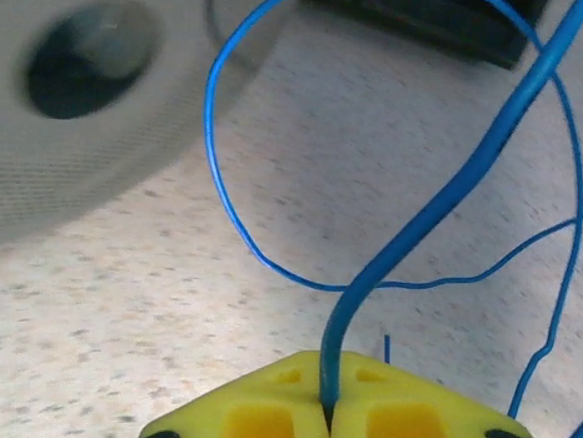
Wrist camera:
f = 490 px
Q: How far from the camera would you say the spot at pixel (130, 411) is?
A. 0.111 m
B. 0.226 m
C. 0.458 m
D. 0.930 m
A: B
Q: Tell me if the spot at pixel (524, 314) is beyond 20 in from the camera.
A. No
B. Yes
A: A
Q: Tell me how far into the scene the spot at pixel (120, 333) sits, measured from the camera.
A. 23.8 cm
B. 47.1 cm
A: A
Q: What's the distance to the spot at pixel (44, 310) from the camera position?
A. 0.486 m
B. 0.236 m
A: B
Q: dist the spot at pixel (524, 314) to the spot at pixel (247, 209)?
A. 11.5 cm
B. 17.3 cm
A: B
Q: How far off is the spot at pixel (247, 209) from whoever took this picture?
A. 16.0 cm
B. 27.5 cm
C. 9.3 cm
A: B
